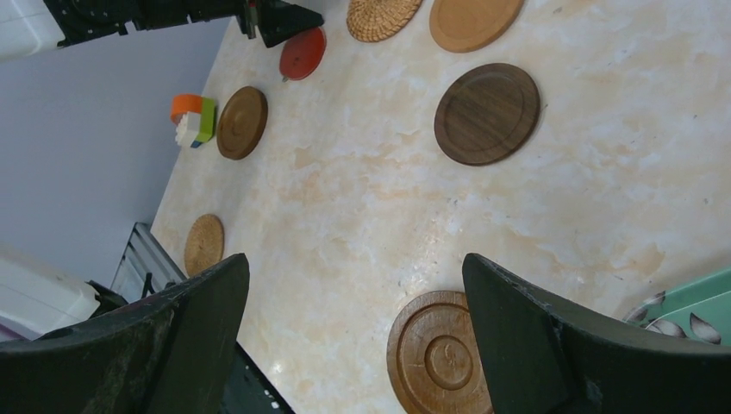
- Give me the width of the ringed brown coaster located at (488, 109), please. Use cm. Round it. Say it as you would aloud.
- nine centimetres
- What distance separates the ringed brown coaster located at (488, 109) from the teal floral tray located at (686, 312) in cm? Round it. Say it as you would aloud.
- nineteen centimetres
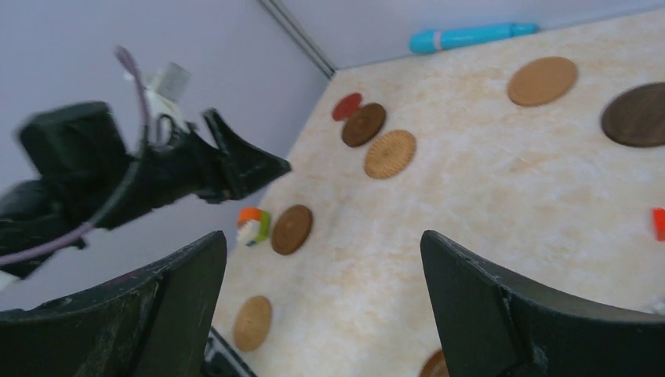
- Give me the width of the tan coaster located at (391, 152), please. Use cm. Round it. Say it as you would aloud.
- eleven centimetres
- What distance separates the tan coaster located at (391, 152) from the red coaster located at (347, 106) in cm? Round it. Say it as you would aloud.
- twenty-four centimetres
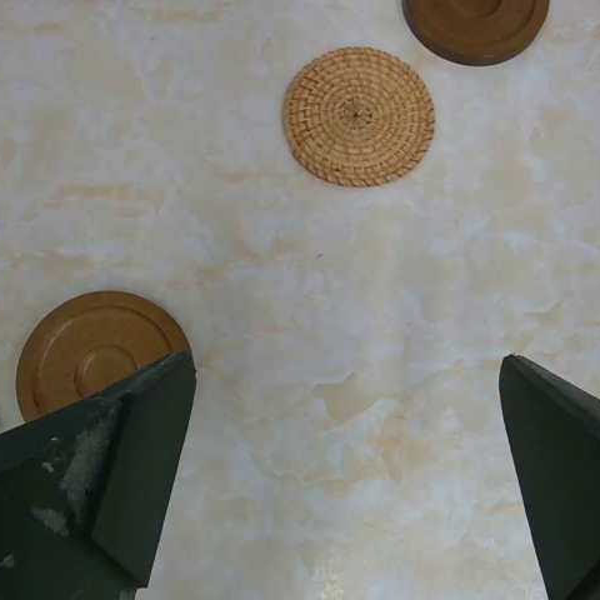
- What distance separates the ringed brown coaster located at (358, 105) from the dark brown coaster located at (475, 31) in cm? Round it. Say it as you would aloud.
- ten centimetres
